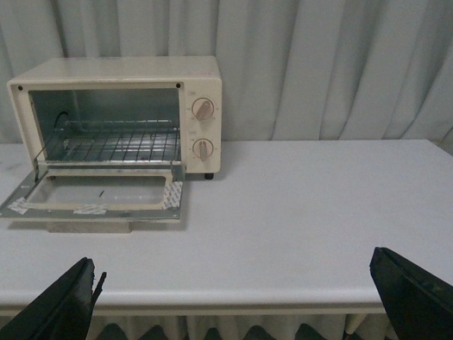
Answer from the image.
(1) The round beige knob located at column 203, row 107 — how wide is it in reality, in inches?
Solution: 1.4in
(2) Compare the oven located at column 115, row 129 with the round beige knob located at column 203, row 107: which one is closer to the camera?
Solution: the round beige knob
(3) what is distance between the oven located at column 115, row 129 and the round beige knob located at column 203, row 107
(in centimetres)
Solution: 26.3cm
